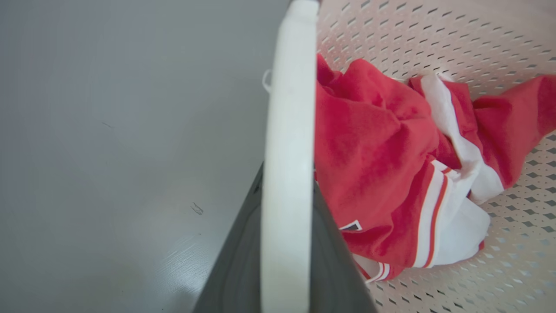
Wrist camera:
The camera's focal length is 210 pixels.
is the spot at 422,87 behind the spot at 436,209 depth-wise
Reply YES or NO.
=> YES
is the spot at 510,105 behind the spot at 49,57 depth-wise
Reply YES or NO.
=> NO
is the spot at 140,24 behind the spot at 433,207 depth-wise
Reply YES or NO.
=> YES
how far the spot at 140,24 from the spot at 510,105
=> Roughly 45.0 centimetres
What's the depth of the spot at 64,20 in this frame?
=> Roughly 32.7 centimetres
